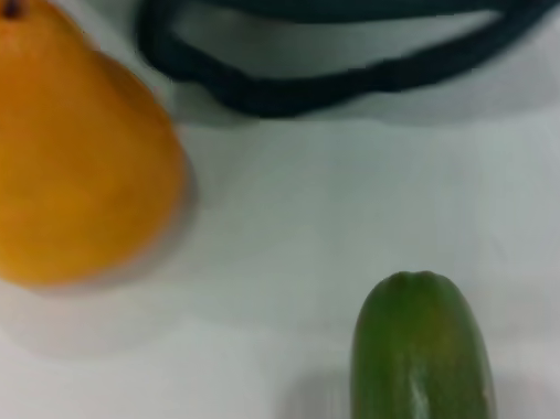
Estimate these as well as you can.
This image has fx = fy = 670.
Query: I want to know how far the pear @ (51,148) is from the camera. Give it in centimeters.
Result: About 18.3 centimeters.
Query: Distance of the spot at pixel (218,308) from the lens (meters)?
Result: About 0.233 meters from the camera.
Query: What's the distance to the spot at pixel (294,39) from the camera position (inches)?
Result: I'd say 10.7 inches.
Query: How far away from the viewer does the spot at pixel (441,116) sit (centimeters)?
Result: It's 27.3 centimeters away.
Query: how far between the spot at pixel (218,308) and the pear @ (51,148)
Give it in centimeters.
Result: My estimate is 8.3 centimeters.
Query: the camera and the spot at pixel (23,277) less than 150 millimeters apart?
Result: no
